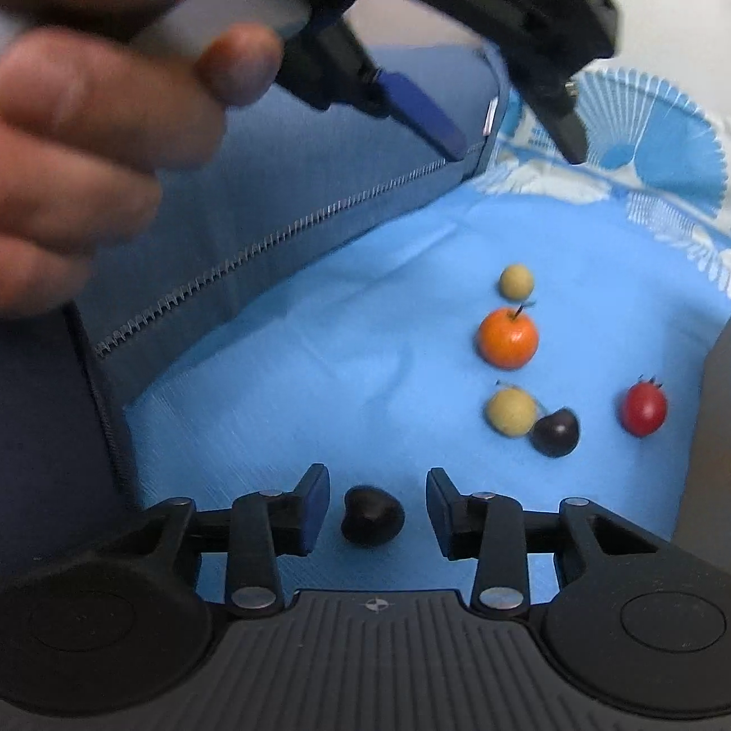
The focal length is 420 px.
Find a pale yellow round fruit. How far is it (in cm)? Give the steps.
Pixel: (512, 414)
Edges: (496, 431), (527, 393)
Size in the image = √((527 − 496)² + (431 − 393)²) = 49 px
True size ≈ 2.7 cm
Distance from the camera = focal length × true size ÷ size in the image = 420 × 2.7 ÷ 49 = 23.1 cm
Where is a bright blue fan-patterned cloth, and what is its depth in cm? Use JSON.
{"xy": [326, 349], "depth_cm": 26.7}
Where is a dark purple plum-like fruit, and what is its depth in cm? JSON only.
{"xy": [371, 516], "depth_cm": 16.1}
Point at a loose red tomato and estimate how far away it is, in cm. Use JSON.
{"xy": [642, 408], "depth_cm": 21.7}
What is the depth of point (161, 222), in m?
0.216
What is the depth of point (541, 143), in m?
0.481
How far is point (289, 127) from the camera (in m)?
0.262
